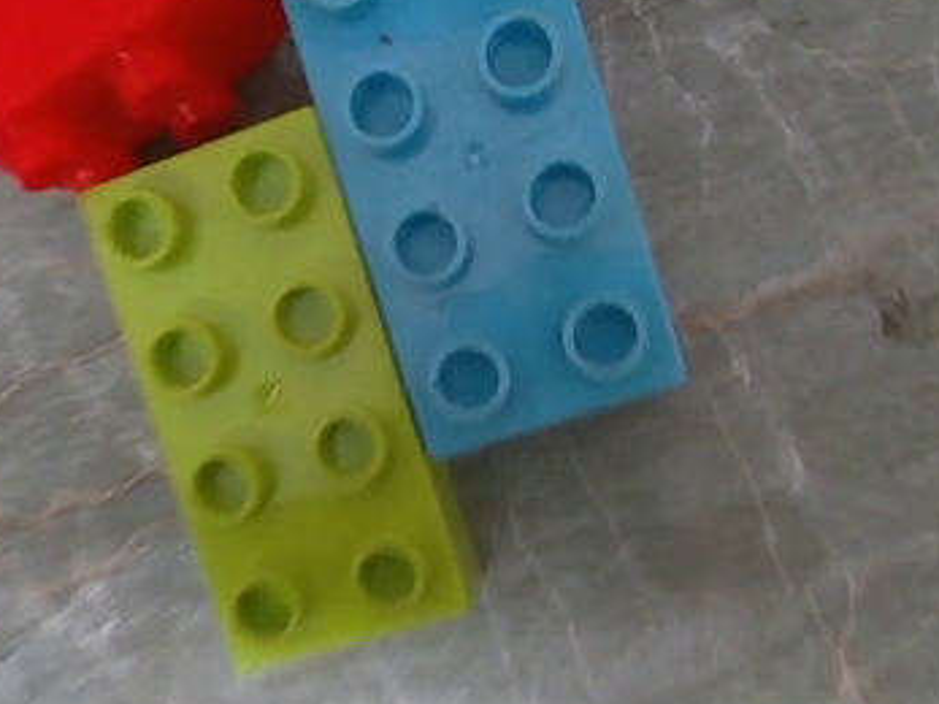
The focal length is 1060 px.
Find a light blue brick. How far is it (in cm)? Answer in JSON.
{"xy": [474, 150], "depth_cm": 12.1}
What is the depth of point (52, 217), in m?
0.15
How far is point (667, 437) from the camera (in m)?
0.14
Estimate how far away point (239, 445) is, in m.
0.13
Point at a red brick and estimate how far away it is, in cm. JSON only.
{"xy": [96, 1], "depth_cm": 11.4}
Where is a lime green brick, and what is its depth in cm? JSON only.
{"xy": [280, 426], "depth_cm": 12.9}
